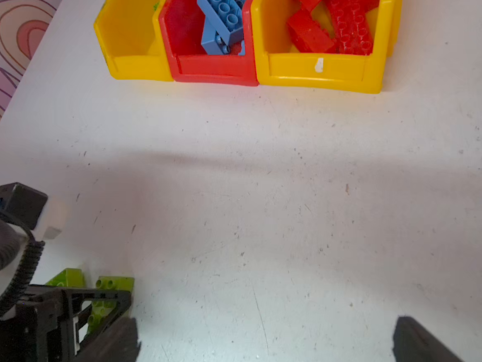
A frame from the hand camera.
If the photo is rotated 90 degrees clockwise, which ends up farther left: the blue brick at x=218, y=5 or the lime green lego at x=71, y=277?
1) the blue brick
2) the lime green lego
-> 2
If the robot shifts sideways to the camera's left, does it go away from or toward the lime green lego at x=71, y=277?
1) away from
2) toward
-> 2
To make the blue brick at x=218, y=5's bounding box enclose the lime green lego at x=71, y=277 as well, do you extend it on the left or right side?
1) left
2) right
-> 1
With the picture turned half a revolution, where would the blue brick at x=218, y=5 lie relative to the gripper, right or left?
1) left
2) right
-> 2
